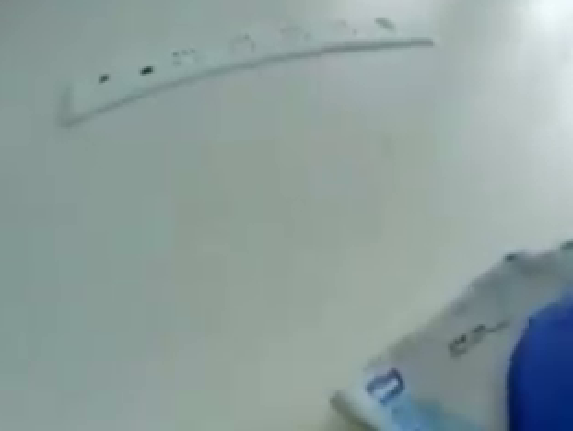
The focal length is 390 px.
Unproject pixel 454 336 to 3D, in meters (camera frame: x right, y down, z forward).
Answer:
(0.056, 0.041, 0.120)

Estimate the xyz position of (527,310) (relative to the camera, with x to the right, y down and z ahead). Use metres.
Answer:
(0.092, 0.035, 0.126)

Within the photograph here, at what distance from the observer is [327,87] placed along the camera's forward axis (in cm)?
24.4

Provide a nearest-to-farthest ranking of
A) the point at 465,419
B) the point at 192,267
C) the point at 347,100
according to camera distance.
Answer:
1. the point at 465,419
2. the point at 192,267
3. the point at 347,100

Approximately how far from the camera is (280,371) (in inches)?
5.39

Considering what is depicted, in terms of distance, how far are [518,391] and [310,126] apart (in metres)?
0.171

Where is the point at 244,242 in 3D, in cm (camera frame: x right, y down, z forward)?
(-1.9, 1.1, 17.2)

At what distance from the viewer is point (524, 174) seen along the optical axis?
20.6cm

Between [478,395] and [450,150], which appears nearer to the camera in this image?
[478,395]

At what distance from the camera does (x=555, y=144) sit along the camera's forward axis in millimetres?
230

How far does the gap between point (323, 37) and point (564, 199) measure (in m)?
0.215

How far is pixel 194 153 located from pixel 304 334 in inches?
4.47

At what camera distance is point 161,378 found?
0.444 ft

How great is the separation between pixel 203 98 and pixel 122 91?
0.212ft

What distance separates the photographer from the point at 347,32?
0.980 feet

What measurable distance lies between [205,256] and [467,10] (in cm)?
39.9

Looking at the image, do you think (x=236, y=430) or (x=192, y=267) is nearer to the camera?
(x=236, y=430)

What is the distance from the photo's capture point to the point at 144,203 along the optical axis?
7.30 inches

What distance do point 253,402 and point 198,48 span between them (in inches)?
9.72

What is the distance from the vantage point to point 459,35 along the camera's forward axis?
1.051ft

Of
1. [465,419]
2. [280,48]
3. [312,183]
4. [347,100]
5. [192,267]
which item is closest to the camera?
[465,419]

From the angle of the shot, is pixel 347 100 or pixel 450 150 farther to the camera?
pixel 347 100

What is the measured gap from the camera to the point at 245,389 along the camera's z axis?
0.436 ft
